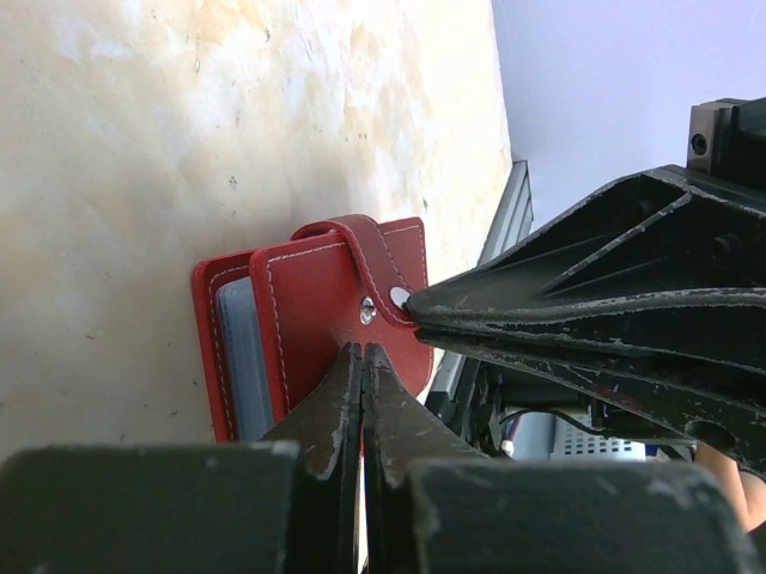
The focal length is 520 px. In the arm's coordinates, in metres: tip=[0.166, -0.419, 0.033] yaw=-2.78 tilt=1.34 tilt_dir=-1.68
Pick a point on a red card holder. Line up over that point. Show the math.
Red card holder: at (347, 257)
Spot straight below the gripper: (361, 354)
Gap right in the image: about -0.006 m
Gap up in the image: about 0.027 m
Image right, in the arm's axes = (cos(yaw), sin(yaw)) = (cos(-2.78), sin(-2.78)) = (-0.935, -0.354)
Image up, in the arm's axes = (-sin(yaw), cos(yaw)) = (0.354, -0.935)
Move = gap right * image right + gap up * image up = -0.006 * (-0.935, -0.354) + 0.027 * (0.354, -0.935) = (0.015, -0.023) m
Target = tip + move = (0.166, -0.419) + (0.015, -0.023) = (0.181, -0.442) m
Distance to move = sqrt(0.015^2 + (-0.023)^2) = 0.027 m
Lined up already (within 0.02 m)? 0.027 >= 0.02, so no
